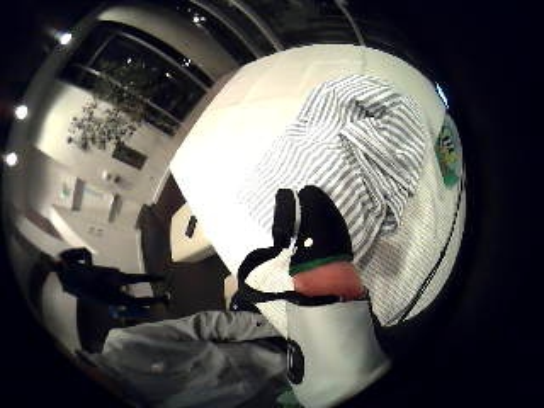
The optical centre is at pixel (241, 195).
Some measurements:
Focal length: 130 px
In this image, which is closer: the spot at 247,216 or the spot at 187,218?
the spot at 247,216

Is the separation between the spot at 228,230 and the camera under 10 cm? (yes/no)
no

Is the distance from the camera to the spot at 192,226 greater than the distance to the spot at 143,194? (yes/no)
no

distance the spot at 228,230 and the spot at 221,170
~17.2 cm

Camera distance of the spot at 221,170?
~36.7 cm

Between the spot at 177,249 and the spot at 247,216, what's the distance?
~93.5 cm

